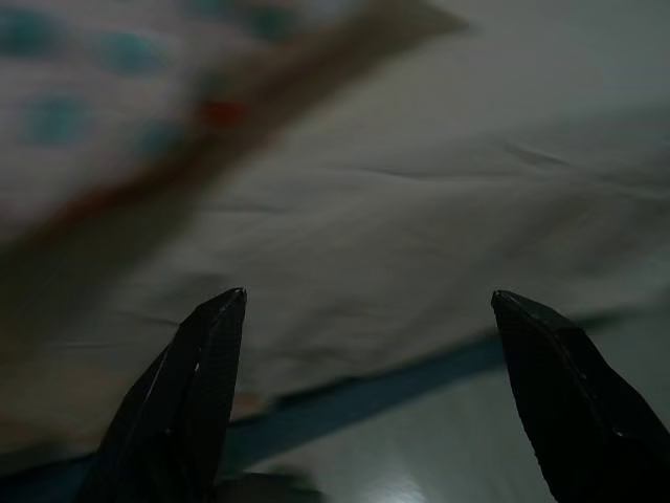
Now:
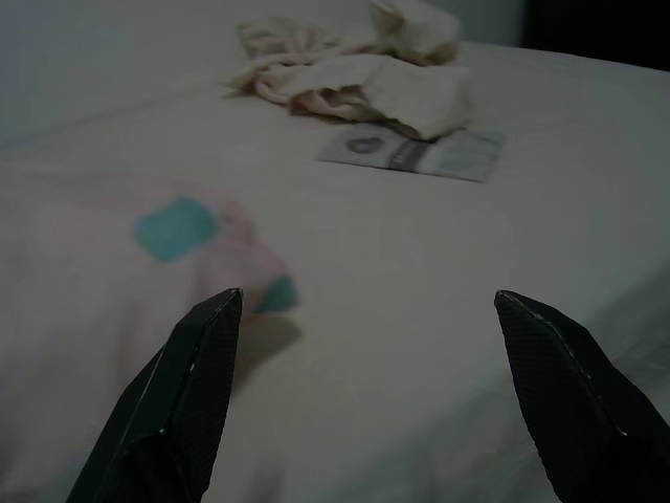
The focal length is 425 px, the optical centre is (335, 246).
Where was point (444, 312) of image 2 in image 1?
[592, 58]
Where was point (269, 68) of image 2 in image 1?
out of view
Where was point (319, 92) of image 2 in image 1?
out of view
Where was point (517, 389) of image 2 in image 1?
on the gripper
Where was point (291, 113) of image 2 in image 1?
out of view
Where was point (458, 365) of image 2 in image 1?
[603, 96]
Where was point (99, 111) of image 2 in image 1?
out of view
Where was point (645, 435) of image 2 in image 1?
on the gripper
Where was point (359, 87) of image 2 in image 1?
out of view
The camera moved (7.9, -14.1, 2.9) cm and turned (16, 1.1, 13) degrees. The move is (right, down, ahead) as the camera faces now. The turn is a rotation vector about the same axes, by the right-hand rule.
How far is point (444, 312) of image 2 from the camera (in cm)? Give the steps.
In image 1: (592, 58)
Lens distortion: small
With the camera's turn undone = (592, 58) rotated by (-16, -1.1, -13) degrees = (527, 142)
Parallax in y = 142 − 312 = -170 px
Pixels from centre = 142 − 246 = -104 px
Depth = (focal length × move down − pixels from centre × move ahead) ÷ parallax = (425 × (-14.1) − (-104) × 2.9) ÷ (-170) = (-5992.5 − (-301.6)) ÷ (-170) = -5690.9 ÷ (-170) = 33.5 cm
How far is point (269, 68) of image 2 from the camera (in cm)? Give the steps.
In image 1: out of view, so can't triangulate
Estimated depth ≈ 81.9 cm
